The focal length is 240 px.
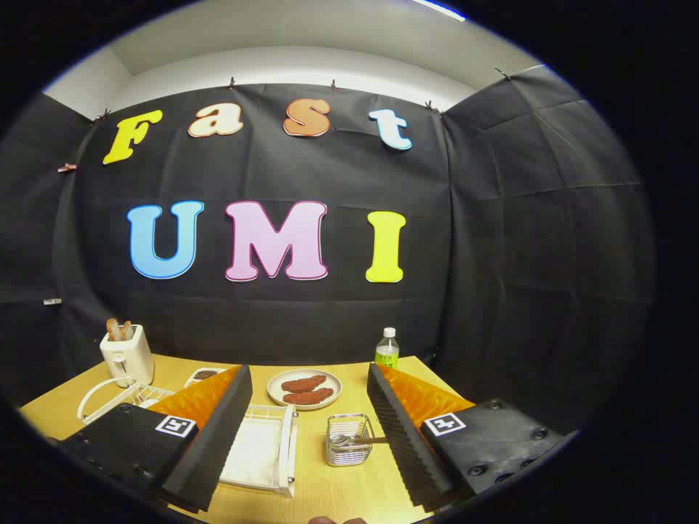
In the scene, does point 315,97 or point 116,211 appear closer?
point 116,211

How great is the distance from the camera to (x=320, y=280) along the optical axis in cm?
80.9

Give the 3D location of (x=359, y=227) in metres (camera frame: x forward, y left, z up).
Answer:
(0.860, -0.038, 0.144)

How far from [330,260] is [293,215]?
0.728 feet

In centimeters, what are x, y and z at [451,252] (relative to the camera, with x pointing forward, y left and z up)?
(101.3, -46.2, 5.0)

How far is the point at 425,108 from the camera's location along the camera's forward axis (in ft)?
3.279

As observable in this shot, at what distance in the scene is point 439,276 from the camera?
0.988 meters

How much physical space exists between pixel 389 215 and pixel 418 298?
1.309 feet

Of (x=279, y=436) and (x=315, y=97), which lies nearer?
(x=279, y=436)

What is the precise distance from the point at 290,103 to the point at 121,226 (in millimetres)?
888

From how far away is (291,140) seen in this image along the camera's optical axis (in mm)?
777

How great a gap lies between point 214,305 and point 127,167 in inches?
30.08

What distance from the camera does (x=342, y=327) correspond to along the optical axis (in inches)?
32.81

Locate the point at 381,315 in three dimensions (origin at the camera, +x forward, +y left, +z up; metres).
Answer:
(0.888, -0.128, -0.232)

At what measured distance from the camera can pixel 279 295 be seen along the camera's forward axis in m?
0.765

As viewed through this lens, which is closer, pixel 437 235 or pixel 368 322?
pixel 368 322

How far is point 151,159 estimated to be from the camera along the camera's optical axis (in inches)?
23.39

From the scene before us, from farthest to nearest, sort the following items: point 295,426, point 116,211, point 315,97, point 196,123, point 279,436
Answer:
1. point 315,97
2. point 196,123
3. point 116,211
4. point 295,426
5. point 279,436

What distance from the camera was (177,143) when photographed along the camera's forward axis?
0.628m

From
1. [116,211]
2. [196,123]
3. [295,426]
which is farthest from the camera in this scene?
[196,123]

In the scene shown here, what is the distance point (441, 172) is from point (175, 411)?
3.974 feet

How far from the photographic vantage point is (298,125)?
785mm

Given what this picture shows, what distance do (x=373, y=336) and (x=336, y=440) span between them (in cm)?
56.9
